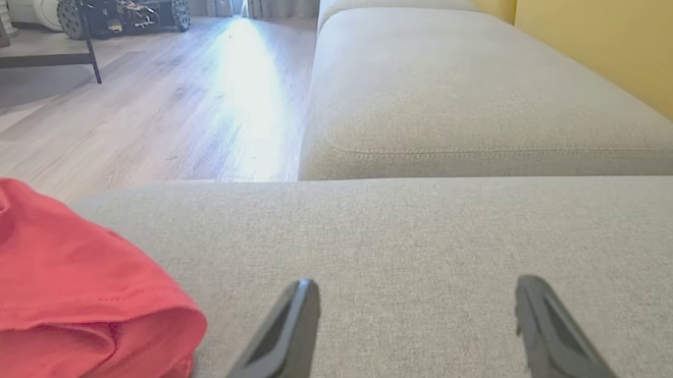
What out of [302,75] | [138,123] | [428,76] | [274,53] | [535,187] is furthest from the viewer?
[274,53]

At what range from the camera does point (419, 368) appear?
246 millimetres

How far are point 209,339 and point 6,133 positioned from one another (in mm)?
1745

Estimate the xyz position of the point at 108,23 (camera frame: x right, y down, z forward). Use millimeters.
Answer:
(-1259, -917, 3120)

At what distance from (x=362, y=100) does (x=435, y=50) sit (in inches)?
12.78

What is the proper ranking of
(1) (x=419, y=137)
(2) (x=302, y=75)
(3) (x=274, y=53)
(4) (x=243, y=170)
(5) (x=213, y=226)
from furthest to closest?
1. (3) (x=274, y=53)
2. (2) (x=302, y=75)
3. (4) (x=243, y=170)
4. (1) (x=419, y=137)
5. (5) (x=213, y=226)

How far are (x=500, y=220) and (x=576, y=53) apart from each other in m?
0.924

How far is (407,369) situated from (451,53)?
2.682 ft

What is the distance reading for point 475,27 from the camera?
1260mm

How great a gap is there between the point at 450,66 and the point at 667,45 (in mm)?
365

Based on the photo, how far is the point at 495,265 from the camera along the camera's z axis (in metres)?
0.319

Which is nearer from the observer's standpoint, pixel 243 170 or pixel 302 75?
pixel 243 170

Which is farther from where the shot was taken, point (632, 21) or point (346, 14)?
point (346, 14)

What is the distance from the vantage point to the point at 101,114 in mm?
1867

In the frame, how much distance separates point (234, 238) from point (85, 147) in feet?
4.597

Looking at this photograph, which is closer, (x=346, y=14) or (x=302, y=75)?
(x=346, y=14)

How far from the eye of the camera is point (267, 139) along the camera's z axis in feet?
5.392

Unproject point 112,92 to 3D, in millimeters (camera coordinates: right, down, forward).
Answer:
(-849, -365, 2115)

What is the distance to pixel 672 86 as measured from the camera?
0.763 meters

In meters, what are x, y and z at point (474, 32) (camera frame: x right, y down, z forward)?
(0.332, -0.375, 1.203)

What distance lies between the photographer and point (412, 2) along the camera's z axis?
5.834ft

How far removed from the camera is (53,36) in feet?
10.332

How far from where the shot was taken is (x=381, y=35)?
1146 mm
